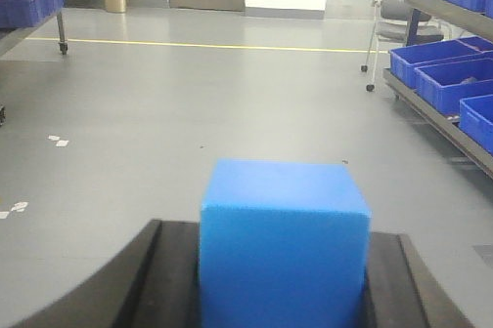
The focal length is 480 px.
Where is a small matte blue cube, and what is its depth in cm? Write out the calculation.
Location: (285, 225)
Edges: (199, 254), (365, 261)
Apparent size = sqrt((365 - 199)**2 + (261 - 254)**2) = 166 px
Physical size ~ 3.3 cm
Depth = focal length * physical size / apparent size = 480 * 3.3 / 166 = 9.5 cm
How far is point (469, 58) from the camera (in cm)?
267.8
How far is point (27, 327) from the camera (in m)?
0.07
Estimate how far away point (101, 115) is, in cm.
271.9
